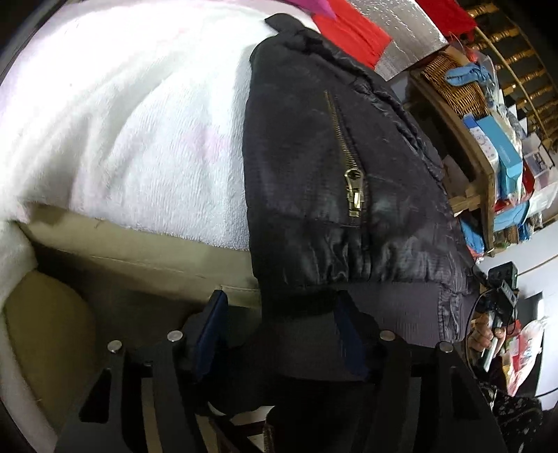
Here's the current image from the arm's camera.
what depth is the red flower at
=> I can't find the red flower in this picture.
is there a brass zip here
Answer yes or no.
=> yes
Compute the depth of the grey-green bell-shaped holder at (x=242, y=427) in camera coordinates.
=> I don't see any grey-green bell-shaped holder in this image.
